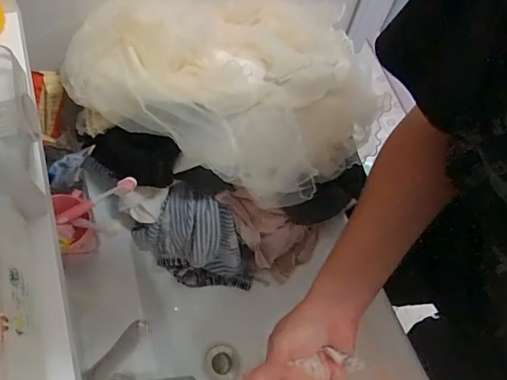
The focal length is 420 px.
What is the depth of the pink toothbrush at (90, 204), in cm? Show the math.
Edges: (55, 223), (136, 181)
Actual size across the line of sight ≈ 11.8 cm
Size in the image = √((136 - 55)² + (223 - 181)²) = 91 px
Depth = focal length × actual size / size in the image = 420 × 11.8 / 91 = 54.5 cm
